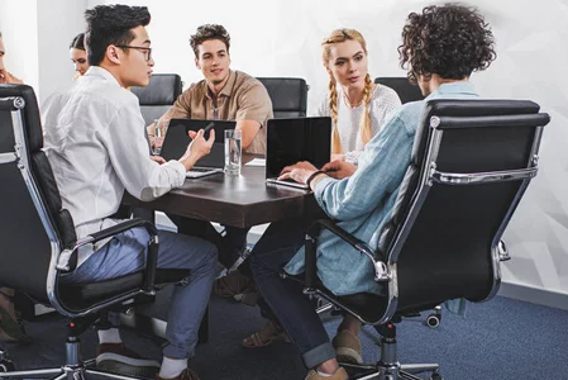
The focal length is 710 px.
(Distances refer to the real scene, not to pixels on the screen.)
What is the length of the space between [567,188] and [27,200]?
290cm

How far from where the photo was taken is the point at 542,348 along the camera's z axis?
10.8 ft

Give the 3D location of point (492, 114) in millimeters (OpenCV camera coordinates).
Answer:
(583, -211, 1979)

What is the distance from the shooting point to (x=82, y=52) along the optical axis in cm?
439

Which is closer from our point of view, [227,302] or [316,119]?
[316,119]

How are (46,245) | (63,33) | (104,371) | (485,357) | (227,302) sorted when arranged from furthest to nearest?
(63,33)
(227,302)
(485,357)
(104,371)
(46,245)

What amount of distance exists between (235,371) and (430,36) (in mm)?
1573

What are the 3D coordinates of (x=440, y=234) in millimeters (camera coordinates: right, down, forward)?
(465, 133, 2111)

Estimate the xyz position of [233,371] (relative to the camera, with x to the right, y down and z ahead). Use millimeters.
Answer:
(-208, 746, 2931)

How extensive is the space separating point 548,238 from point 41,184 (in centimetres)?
291

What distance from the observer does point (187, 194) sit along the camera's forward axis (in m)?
2.35

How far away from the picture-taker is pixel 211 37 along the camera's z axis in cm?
372

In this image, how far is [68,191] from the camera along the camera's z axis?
229 cm

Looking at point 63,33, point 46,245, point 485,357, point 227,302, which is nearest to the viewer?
point 46,245

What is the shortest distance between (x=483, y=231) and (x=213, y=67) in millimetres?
1935

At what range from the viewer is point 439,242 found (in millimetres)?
2130

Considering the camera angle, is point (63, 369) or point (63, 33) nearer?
point (63, 369)

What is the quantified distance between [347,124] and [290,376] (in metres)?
1.24

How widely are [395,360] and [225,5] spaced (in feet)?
11.4

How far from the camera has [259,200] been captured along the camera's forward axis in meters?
2.24

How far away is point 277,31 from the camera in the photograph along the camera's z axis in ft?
16.3

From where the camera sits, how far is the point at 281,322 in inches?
102

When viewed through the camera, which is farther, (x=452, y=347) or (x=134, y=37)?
(x=452, y=347)
